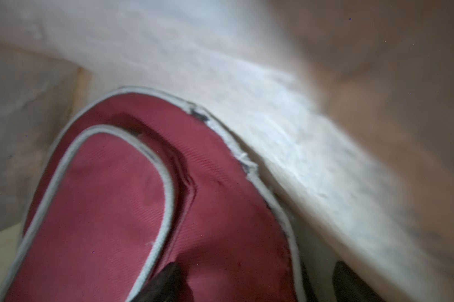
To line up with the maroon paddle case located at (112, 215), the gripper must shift left.
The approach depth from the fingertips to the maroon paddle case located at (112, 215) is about 17 mm.
